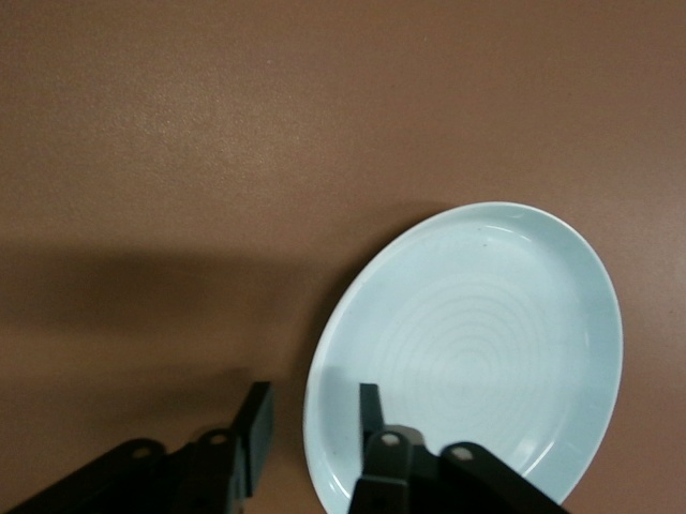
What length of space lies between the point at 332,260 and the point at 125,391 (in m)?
0.099

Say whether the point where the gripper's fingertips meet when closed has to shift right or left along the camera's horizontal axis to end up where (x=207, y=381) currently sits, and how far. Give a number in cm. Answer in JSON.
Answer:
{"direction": "left", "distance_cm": 4.7}

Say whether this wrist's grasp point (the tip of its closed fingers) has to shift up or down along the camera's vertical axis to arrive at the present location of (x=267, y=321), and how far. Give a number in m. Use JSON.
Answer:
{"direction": "up", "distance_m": 0.032}

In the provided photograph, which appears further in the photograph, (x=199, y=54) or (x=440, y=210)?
(x=440, y=210)

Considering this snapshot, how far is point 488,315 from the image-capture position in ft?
0.701

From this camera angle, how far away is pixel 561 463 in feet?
0.759

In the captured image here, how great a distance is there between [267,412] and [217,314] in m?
0.047

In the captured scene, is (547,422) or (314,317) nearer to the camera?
(314,317)

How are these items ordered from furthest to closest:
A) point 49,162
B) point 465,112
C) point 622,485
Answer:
1. point 622,485
2. point 465,112
3. point 49,162

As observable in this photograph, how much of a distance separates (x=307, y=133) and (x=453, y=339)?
122mm

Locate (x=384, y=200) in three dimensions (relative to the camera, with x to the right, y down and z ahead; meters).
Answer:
(0.018, -0.027, 0.191)

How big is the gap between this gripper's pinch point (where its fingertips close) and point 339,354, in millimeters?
30

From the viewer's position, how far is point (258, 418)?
0.441 ft

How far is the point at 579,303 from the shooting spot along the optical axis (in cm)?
22.6

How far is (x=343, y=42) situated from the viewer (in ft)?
0.582

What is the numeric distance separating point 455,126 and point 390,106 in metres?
0.035

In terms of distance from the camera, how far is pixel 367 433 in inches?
4.88

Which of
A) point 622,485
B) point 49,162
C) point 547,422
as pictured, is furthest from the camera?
point 622,485

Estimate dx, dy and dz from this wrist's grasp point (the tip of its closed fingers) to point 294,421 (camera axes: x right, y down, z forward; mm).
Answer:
(-13, 14, 25)

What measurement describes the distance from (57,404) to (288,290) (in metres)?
0.098

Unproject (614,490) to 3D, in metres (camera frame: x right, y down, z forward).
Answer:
(0.175, 0.151, 0.267)

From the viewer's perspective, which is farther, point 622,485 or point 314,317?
point 622,485

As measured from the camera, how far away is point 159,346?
166mm

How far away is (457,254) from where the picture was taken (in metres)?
0.202

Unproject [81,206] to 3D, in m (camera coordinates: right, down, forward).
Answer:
(-0.097, -0.019, 0.152)

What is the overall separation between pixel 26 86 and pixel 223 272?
0.094 m

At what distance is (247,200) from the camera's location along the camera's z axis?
0.171 m
